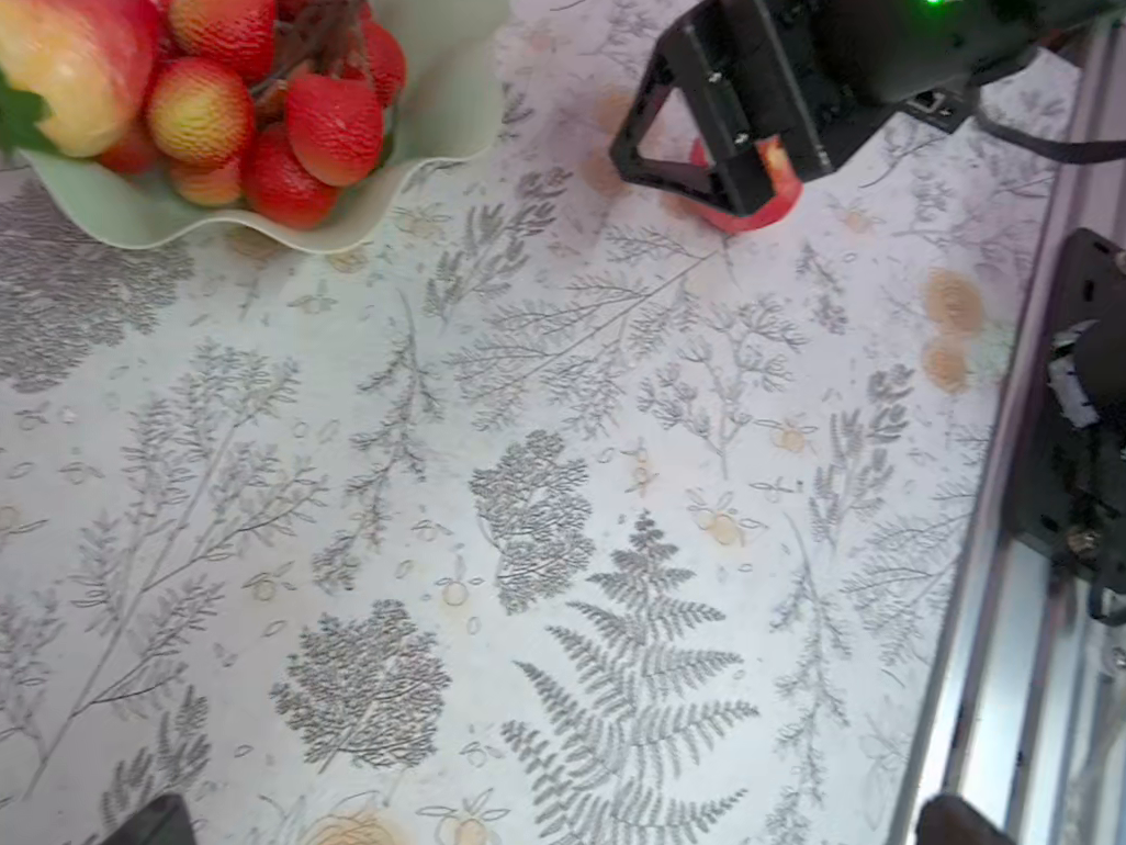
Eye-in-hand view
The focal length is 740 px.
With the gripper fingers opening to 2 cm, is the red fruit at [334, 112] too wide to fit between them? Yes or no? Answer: yes
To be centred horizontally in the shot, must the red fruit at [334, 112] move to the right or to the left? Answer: right
